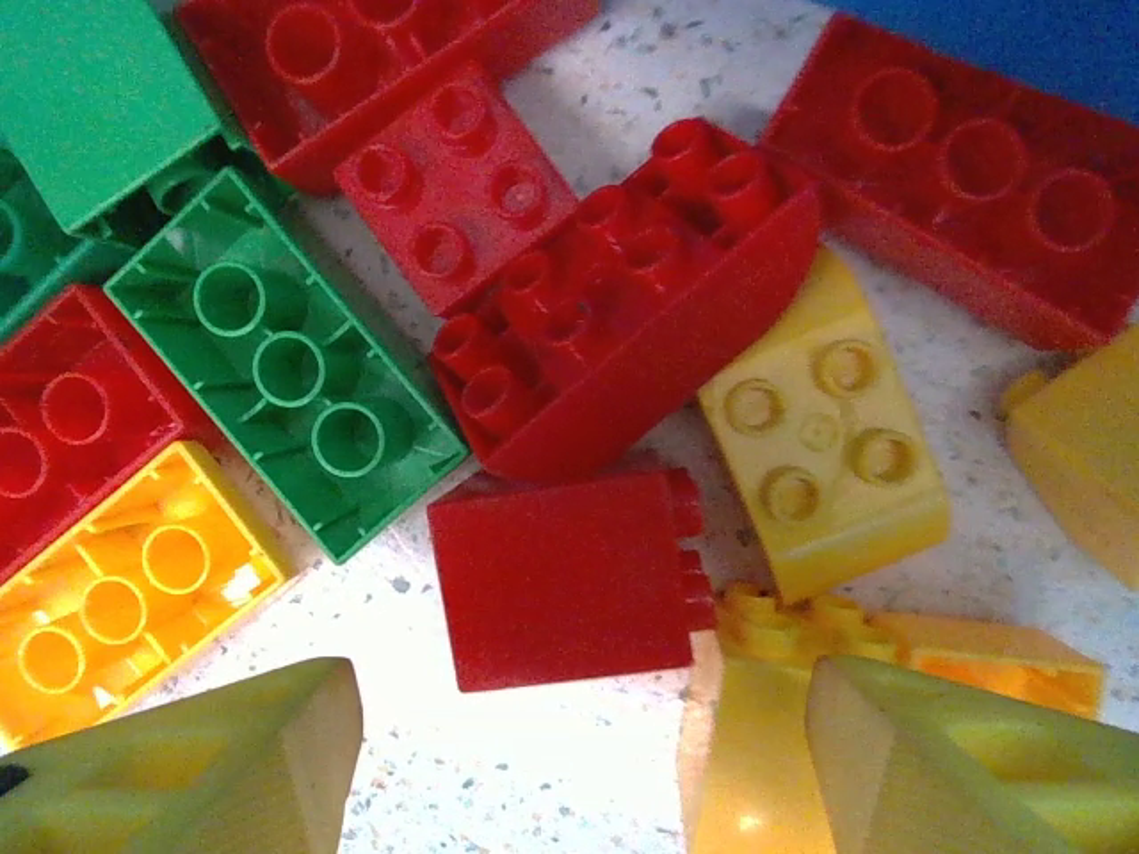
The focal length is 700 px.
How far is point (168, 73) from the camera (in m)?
0.11
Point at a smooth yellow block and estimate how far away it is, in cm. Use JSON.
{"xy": [1074, 431], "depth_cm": 11.4}
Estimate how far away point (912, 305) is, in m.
0.13
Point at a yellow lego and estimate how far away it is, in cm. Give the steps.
Pixel: (812, 418)
Opposite edges: (774, 327), (875, 567)
Size in pixels = sqrt((875 - 774)**2 + (567 - 327)**2) = 260 px
Real size ~ 4.5 cm
Distance from the camera = focal length * real size / size in pixels = 700 * 4.5 / 260 = 12.1 cm
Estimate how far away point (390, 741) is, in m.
0.15
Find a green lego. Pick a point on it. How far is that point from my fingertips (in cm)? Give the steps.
Where the fingertips would meet: at (582, 692), depth ~ 9.3 cm
Green lego: at (306, 374), depth ~ 12.7 cm
Forward = object depth - fingertip depth = 12.7 - 9.3 = 3.4 cm
Right of the fingertips ~ -5.0 cm
Down from the fingertips ~ -4.6 cm
Distance = sqrt(forward**2 + right**2 + down**2) = sqrt(3.4**2 + (-5.0)**2 + (-4.6)**2) = 7.6 cm
